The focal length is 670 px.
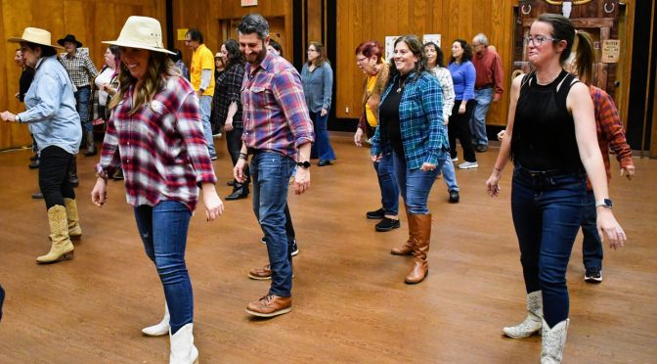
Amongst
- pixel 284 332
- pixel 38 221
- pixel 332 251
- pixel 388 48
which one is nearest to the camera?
pixel 284 332

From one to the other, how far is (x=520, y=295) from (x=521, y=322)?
0.43 metres

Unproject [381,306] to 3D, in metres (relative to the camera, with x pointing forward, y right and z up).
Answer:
(3.74, 0.30, -0.70)

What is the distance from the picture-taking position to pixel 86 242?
515 centimetres

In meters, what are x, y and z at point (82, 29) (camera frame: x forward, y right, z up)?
(11.47, -4.24, 2.62)

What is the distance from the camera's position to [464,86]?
29.2 feet

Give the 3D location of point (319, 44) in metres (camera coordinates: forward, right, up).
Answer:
(8.66, -0.12, 1.79)

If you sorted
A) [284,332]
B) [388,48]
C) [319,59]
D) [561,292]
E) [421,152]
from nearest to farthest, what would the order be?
[561,292], [284,332], [421,152], [319,59], [388,48]

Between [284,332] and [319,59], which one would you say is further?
[319,59]

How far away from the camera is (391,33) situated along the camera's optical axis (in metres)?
11.2

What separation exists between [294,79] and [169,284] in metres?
1.31

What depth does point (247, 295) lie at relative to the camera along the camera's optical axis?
13.0 feet

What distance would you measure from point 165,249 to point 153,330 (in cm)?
82

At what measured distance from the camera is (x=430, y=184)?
13.6 feet

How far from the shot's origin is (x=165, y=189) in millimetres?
2711

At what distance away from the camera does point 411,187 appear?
4.13 metres

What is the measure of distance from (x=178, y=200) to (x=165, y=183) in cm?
8

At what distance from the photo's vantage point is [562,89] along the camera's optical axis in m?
2.63

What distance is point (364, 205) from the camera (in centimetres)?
635

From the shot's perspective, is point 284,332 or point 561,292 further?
point 284,332

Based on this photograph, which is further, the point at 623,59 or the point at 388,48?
the point at 388,48

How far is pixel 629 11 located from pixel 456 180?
14.0 ft

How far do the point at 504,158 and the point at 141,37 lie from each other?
1.69 metres
